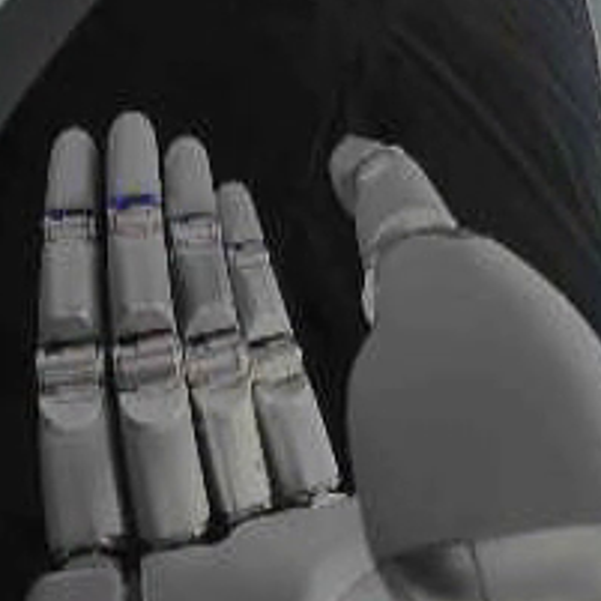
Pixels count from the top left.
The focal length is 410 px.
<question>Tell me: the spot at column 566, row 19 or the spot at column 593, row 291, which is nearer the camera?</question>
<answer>The spot at column 593, row 291 is closer.</answer>
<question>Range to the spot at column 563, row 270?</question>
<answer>104.9 cm from the camera.</answer>
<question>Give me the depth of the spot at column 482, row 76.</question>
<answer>Roughly 104.7 cm.</answer>
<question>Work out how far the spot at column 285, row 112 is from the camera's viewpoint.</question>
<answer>About 73.8 cm.</answer>
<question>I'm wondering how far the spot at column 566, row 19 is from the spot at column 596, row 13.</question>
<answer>Around 59.1 cm.</answer>
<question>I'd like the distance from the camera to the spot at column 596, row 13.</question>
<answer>It's roughly 175.3 cm from the lens.</answer>
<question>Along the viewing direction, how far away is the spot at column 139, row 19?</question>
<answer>Somewhere near 63.5 cm.</answer>
